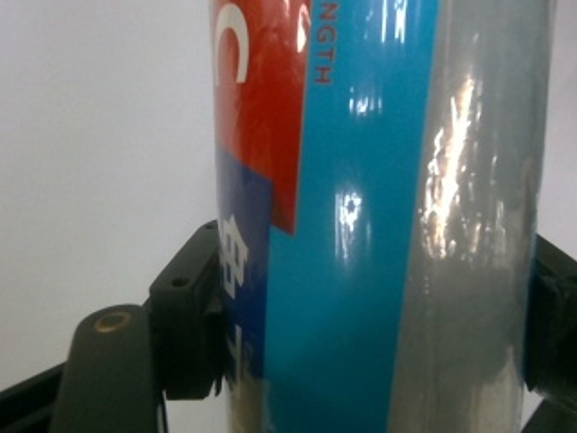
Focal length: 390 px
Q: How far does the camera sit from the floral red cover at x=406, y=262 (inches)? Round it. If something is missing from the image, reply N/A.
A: N/A
